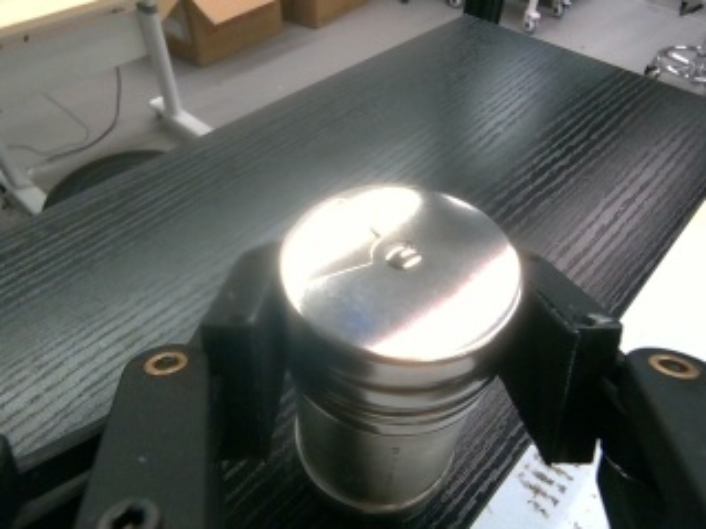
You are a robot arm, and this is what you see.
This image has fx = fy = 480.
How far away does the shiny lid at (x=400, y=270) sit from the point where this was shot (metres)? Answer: Around 0.067 m
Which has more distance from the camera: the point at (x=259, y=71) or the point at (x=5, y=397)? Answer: The point at (x=259, y=71)
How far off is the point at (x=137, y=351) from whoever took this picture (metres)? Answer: Around 0.155 m
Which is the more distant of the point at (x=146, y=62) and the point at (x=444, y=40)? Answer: The point at (x=146, y=62)
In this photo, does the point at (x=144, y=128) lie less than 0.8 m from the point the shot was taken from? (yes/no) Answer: No
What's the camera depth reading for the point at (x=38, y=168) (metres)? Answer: Around 1.615 m
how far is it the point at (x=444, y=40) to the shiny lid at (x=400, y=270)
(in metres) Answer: Around 0.301 m
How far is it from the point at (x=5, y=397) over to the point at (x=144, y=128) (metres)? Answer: Around 1.864 m
